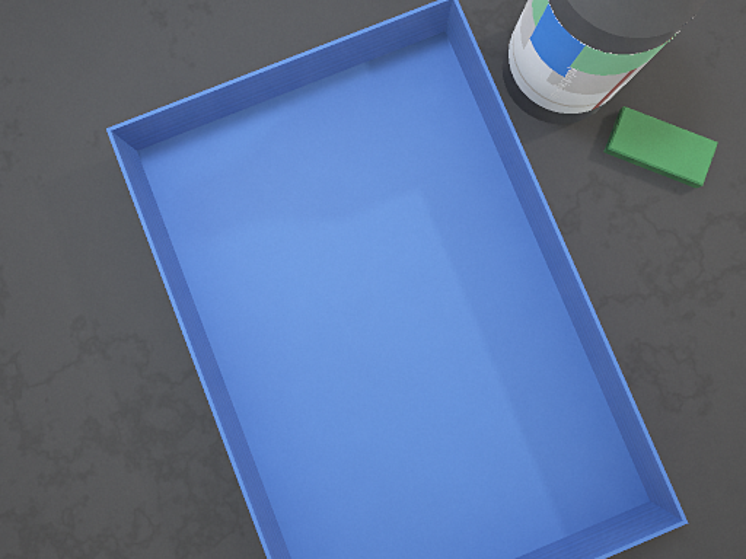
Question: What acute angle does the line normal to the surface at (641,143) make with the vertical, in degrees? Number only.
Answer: 0

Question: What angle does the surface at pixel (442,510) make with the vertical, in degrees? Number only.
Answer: 90

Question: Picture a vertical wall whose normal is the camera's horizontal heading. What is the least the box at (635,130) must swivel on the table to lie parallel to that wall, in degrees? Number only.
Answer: 22

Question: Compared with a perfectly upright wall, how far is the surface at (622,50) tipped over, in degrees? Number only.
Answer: 0

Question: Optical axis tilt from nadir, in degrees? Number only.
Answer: 5

